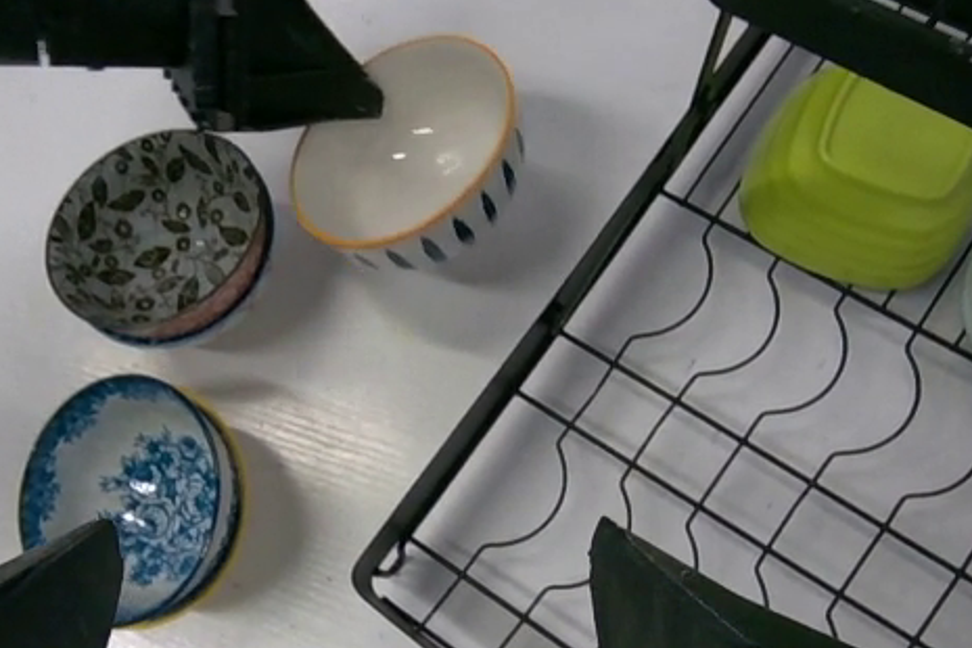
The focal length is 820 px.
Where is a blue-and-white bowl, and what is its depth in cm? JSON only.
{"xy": [130, 492], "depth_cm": 43.5}
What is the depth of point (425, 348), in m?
0.444
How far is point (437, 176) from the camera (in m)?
0.389
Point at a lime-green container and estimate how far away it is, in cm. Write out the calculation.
Location: (862, 174)
Edges: (759, 138), (964, 234)
Size in the image = √((964 − 759)² + (234 − 138)²) = 226 px
Physical size ≈ 9.8 cm
Depth = focal length × physical size / size in the image = 820 × 9.8 / 226 = 35.6 cm
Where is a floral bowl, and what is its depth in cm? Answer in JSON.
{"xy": [159, 233], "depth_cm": 45.7}
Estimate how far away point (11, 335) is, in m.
0.492
